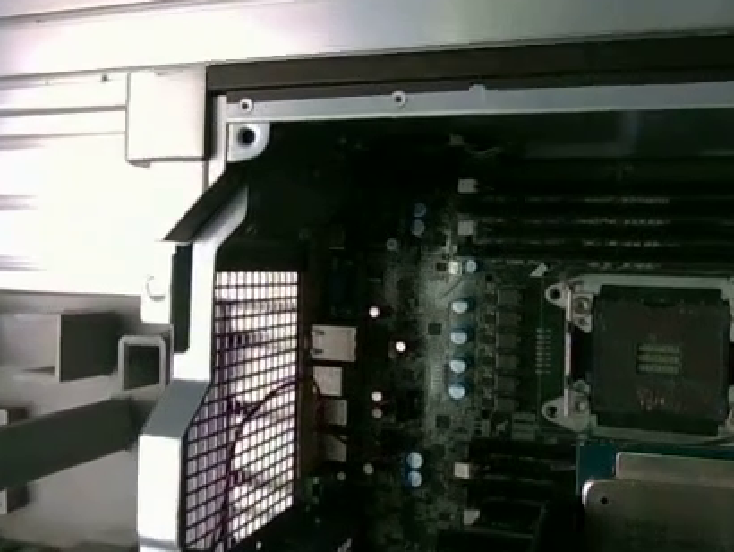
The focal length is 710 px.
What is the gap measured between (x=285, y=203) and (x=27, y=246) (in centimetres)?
24.0

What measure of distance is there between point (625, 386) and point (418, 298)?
0.099 metres

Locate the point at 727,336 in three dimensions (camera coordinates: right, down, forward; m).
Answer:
(0.148, 0.025, 0.282)

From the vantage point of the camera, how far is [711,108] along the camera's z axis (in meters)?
0.167

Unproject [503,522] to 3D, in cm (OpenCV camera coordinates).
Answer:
(6.1, 10.9, 31.2)

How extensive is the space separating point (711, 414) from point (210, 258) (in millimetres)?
209

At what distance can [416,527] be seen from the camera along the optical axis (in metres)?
0.332

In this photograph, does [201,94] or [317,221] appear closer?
[201,94]

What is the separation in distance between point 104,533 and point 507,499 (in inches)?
8.91

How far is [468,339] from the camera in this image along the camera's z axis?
0.316 m

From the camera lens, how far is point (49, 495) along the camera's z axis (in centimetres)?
40.9

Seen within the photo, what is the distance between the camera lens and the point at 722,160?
0.281m

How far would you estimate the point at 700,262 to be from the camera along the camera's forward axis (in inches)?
11.27

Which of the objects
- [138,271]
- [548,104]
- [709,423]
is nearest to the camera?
[548,104]

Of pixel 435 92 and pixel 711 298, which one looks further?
pixel 711 298

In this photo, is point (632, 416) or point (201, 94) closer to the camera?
point (201, 94)

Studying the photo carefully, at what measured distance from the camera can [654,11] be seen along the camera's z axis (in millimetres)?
304

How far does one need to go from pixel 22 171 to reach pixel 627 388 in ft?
1.166

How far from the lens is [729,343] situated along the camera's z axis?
282 millimetres

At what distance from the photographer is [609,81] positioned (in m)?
0.172

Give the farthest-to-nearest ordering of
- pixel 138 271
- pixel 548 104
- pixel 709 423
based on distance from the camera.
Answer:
pixel 138 271
pixel 709 423
pixel 548 104

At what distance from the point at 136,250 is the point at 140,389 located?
0.248 ft

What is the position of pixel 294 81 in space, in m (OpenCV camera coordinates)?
(-0.020, -0.055, 0.202)
